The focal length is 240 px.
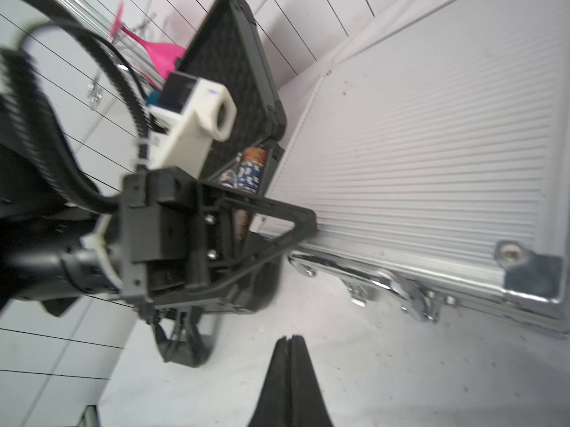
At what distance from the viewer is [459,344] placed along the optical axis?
0.134 metres

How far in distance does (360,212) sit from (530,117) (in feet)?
0.312

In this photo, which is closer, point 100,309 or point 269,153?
point 269,153

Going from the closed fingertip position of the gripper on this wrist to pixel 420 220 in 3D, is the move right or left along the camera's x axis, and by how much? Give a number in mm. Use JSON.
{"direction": "right", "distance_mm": 71}

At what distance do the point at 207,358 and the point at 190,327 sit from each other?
0.160 ft

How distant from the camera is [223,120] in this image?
0.177 m

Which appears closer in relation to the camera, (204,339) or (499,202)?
(499,202)

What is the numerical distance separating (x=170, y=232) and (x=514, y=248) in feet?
0.531

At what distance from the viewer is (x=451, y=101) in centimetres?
15.2

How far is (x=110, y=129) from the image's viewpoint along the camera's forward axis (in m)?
0.602

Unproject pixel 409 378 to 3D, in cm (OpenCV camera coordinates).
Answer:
(7.7, 9.5, 14.4)

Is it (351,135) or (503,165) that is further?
(351,135)

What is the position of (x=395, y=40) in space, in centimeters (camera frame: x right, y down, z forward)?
(10.9, -15.9, 23.1)

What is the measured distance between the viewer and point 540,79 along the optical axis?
0.121 metres

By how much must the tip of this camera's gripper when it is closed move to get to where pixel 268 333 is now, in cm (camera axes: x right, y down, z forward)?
(-2.1, 6.6, 15.5)

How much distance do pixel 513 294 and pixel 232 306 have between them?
0.722 feet

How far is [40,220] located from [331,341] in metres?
0.220

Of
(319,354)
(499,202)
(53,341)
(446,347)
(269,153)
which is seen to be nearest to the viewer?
(499,202)

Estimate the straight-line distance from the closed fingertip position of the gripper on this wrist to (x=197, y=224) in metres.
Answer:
0.090

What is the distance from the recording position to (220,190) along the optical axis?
6.21 inches

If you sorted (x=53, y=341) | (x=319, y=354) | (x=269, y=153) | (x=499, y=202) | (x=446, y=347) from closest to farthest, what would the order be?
(x=499, y=202) → (x=446, y=347) → (x=319, y=354) → (x=269, y=153) → (x=53, y=341)

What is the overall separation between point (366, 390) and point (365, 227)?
0.104 m

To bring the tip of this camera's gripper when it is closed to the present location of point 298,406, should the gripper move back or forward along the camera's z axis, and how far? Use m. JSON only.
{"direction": "back", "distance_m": 0.034}

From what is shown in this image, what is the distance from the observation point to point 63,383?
50.3 centimetres

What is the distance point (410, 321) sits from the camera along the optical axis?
0.158m

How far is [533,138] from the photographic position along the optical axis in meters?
0.111

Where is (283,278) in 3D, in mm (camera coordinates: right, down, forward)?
(-2, 68, 271)
